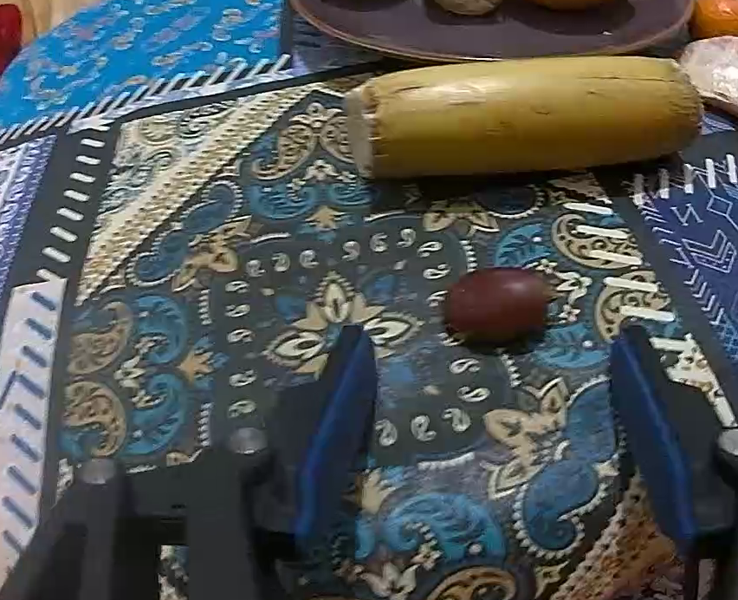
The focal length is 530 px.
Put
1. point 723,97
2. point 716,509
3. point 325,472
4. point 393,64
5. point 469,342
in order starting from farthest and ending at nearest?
point 393,64 → point 723,97 → point 469,342 → point 325,472 → point 716,509

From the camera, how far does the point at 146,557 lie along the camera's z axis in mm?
72

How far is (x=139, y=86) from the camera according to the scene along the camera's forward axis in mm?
219

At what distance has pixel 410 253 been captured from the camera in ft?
0.495

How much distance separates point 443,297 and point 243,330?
55 millimetres

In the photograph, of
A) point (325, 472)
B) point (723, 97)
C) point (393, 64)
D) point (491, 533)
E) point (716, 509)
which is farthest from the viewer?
point (393, 64)

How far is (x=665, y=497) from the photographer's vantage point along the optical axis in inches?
2.77

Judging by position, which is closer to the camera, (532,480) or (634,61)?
(532,480)

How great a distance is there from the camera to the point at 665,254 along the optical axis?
5.34 inches

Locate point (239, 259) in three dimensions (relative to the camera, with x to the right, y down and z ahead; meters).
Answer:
(-0.040, -0.011, 0.158)

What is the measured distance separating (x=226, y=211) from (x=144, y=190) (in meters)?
0.040

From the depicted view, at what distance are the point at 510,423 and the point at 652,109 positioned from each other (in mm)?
100

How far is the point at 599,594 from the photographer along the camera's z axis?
10.3 centimetres

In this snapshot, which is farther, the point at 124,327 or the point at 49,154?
the point at 49,154

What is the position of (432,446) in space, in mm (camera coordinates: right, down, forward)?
(13, 33, 118)

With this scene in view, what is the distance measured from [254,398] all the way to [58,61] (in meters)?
0.247

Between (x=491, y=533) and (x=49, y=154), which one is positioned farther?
(x=49, y=154)

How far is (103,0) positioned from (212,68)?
14.5cm

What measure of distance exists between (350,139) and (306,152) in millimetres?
20

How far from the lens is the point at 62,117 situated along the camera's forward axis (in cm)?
21.8

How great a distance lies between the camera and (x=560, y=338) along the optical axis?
0.420 feet

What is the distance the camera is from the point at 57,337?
15.0 centimetres

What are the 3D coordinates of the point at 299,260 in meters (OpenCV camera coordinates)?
(-0.020, -0.011, 0.155)
